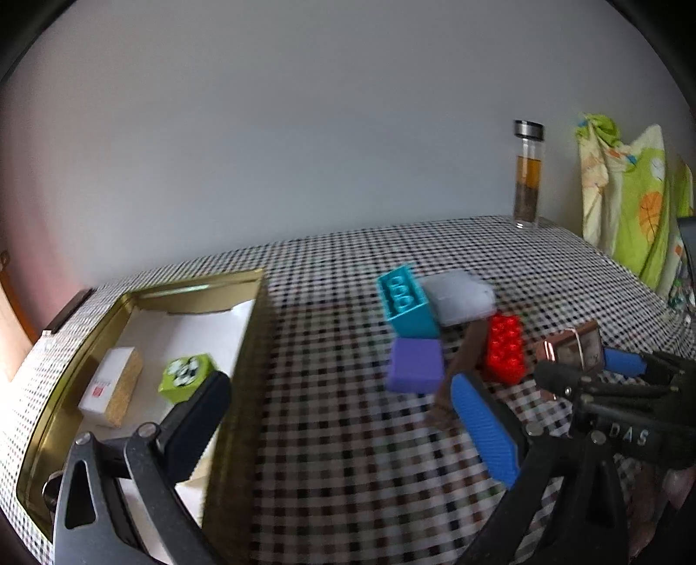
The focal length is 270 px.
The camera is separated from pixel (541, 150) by 331 millimeters.
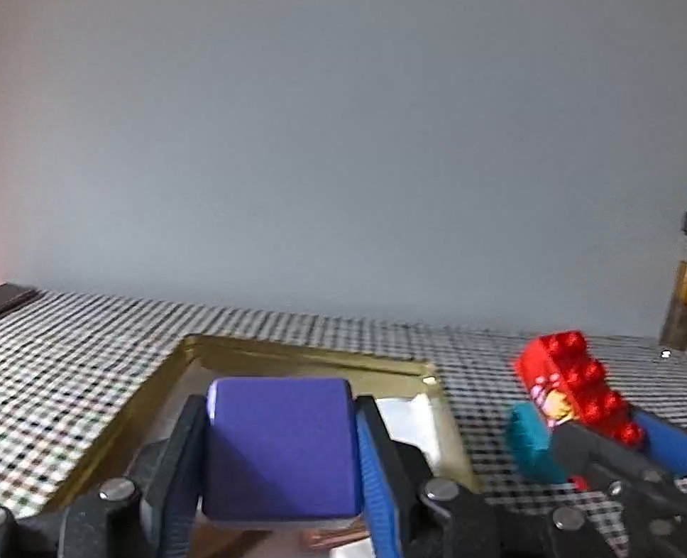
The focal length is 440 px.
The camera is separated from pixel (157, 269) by 519 millimeters.
